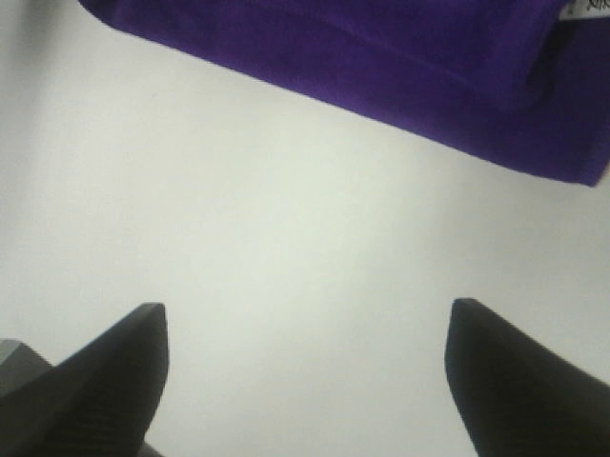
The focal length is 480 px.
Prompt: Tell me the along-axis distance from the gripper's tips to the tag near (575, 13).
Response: About 108 mm along the axis.

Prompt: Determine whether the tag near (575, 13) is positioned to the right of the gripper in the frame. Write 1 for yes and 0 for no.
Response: 1

